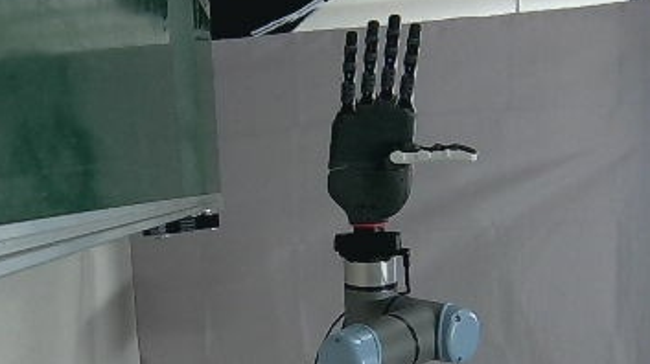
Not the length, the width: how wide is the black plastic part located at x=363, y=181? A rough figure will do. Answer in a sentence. The estimated width of the black plastic part located at x=363, y=181 is 101 millimeters.
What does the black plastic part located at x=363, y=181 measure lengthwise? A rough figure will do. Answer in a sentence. The longest visible dimension of the black plastic part located at x=363, y=181 is 156 millimeters.
